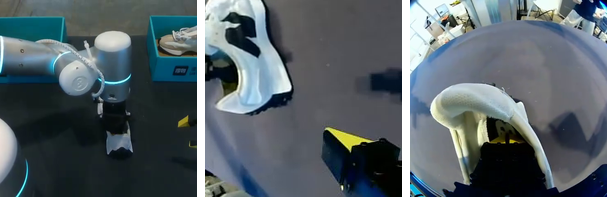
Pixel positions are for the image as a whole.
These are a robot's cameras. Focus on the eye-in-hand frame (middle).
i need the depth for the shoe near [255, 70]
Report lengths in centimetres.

The range from the camera to the shoe near [255, 70] is 29.1 centimetres.

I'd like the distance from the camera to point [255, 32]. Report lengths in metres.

The z-distance from the camera to point [255, 32] is 0.309 metres.

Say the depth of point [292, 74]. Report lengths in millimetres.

Point [292, 74] is at a depth of 321 millimetres.

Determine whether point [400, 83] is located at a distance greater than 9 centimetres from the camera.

Yes

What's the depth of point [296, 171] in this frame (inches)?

Point [296, 171] lies at roughly 14.6 inches from the camera.

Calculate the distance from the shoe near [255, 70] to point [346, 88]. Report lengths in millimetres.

Between the shoe near [255, 70] and point [346, 88], the distance is 141 millimetres.

